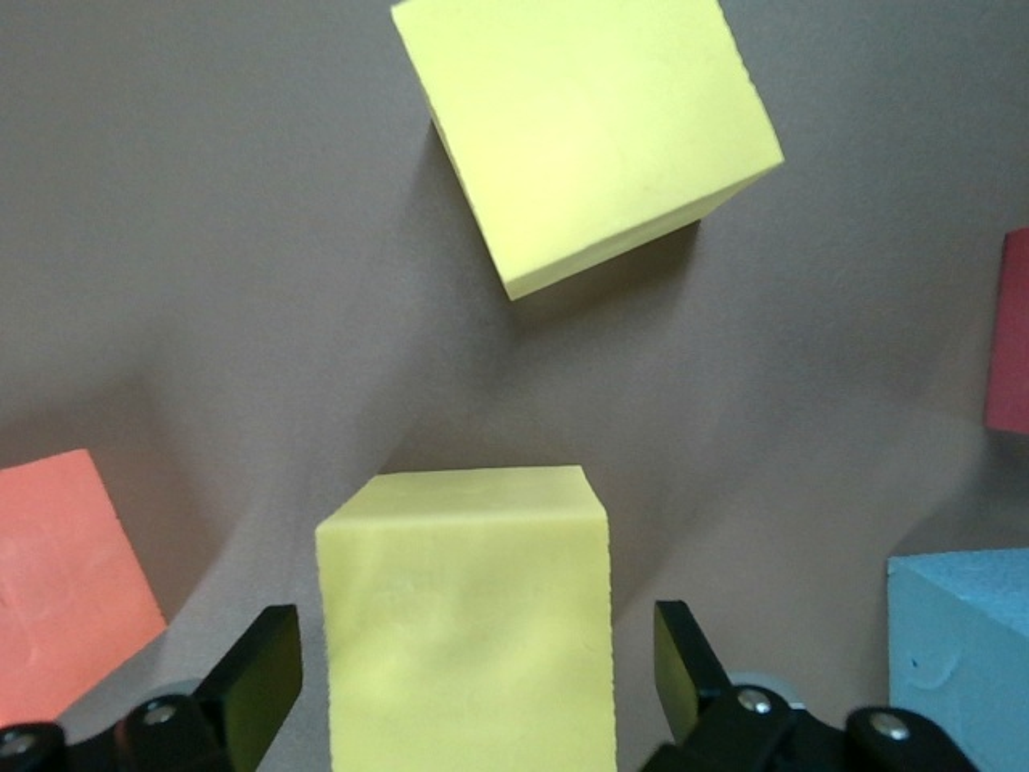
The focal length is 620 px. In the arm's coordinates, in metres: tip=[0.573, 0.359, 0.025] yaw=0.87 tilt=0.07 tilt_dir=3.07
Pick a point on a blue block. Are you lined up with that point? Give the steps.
Blue block: pixel (959, 603)
Where the gripper would land: (477, 615)
Gap right in the picture ~ 0.126 m
Gap up in the picture ~ 0.001 m
Picture right, in the arm's axes = (cos(yaw), sin(yaw)) = (cos(0.87), sin(0.87)) = (0.645, 0.764)
Picture up, in the arm's axes = (-sin(yaw), cos(yaw)) = (-0.764, 0.645)
Move = gap right * picture right + gap up * picture up = 0.126 * (0.645, 0.764) + 0.001 * (-0.764, 0.645) = (0.081, 0.097) m
Target = tip + move = (0.573, 0.359) + (0.081, 0.097) = (0.654, 0.456) m
Length of the move = sqrt(0.081**2 + 0.097**2) = 0.126 m
Lined up (within 0.02 m)? 0.126 >= 0.02, so no
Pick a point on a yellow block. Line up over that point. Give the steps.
Yellow block: pixel (467, 579)
Where the gripper would land: (477, 615)
Gap right in the picture ~ 0.002 m
Gap up in the picture ~ 0.021 m
Picture right, in the arm's axes = (cos(yaw), sin(yaw)) = (cos(0.87), sin(0.87)) = (0.645, 0.764)
Picture up, in the arm's axes = (-sin(yaw), cos(yaw)) = (-0.764, 0.645)
Move = gap right * picture right + gap up * picture up = 0.002 * (0.645, 0.764) + 0.021 * (-0.764, 0.645) = (-0.015, 0.015) m
Target = tip + move = (0.573, 0.359) + (-0.015, 0.015) = (0.558, 0.374) m
Length of the move = sqrt((-0.015)**2 + 0.015**2) = 0.021 m
Already lined up (within 0.02 m)? 0.021 >= 0.02, so no
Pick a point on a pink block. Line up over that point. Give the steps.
Pink block: pixel (81, 611)
Where the gripper would land: (477, 615)
Gap right in the picture ~ -0.106 m
Gap up in the picture ~ 0.001 m
Picture right, in the arm's axes = (cos(yaw), sin(yaw)) = (cos(0.87), sin(0.87)) = (0.645, 0.764)
Picture up, in the arm's axes = (-sin(yaw), cos(yaw)) = (-0.764, 0.645)
Move = gap right * picture right + gap up * picture up = -0.106 * (0.645, 0.764) + 0.001 * (-0.764, 0.645) = (-0.069, -0.080) m
Target = tip + move = (0.573, 0.359) + (-0.069, -0.080) = (0.504, 0.279) m
Length of the move = sqrt((-0.069)**2 + (-0.080)**2) = 0.106 m
Already lined up (within 0.02 m)? 0.106 >= 0.02, so no
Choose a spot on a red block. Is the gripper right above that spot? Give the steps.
Red block: pixel (999, 409)
Where the gripper would land: (477, 615)
Gap right in the picture ~ 0.153 m
Gap up in the picture ~ 0.050 m
Picture right, in the arm's axes = (cos(yaw), sin(yaw)) = (cos(0.87), sin(0.87)) = (0.645, 0.764)
Picture up, in the arm's axes = (-sin(yaw), cos(yaw)) = (-0.764, 0.645)
Move = gap right * picture right + gap up * picture up = 0.153 * (0.645, 0.764) + 0.050 * (-0.764, 0.645) = (0.060, 0.149) m
Target = tip + move = (0.573, 0.359) + (0.060, 0.149) = (0.633, 0.508) m
Length of the move = sqrt(0.060**2 + 0.149**2) = 0.161 m
Lined up (within 0.02 m)? 0.161 >= 0.02, so no
